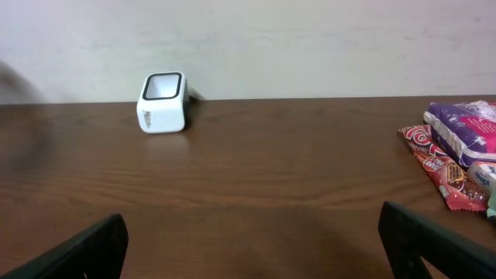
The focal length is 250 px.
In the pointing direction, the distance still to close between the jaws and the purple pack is 26.0 centimeters.
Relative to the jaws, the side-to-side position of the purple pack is 30.5 centimeters to the right.
